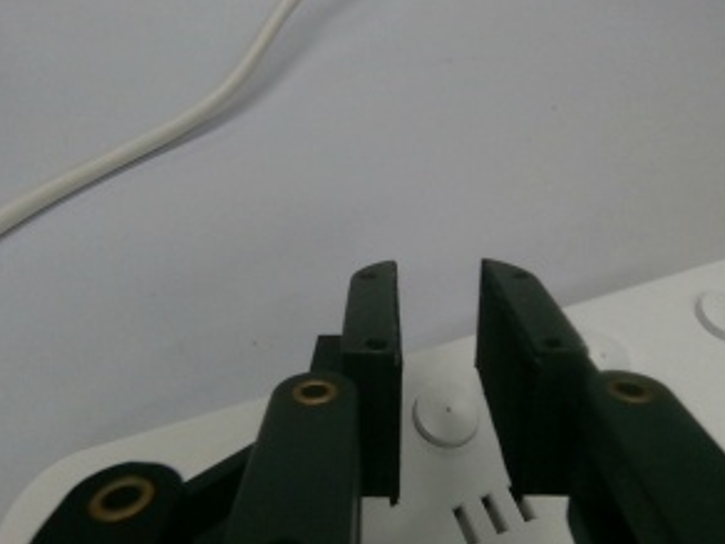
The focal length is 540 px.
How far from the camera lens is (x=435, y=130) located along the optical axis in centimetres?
23.0

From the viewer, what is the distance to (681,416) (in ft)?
0.204

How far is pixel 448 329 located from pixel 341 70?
0.144 m

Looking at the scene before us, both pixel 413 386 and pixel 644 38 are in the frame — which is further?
pixel 644 38

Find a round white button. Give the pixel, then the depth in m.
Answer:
[448,416], 0.115 m

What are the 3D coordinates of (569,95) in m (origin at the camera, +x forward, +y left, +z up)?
(0.255, -0.100, 0.085)

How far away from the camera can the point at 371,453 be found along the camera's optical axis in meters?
0.077

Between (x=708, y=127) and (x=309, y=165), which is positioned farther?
(x=708, y=127)

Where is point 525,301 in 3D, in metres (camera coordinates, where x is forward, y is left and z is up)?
(0.084, -0.026, -0.005)

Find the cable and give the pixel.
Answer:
(105, 165)

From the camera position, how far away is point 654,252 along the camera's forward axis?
195 millimetres

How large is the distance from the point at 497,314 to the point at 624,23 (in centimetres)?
29.9

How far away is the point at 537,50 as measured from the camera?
279mm

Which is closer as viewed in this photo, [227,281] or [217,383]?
[217,383]

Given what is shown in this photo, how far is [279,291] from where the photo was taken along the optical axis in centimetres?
17.2

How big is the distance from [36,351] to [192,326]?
4.2 cm

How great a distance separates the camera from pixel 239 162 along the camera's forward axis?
0.208 m

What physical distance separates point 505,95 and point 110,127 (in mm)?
171

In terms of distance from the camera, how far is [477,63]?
0.873 ft
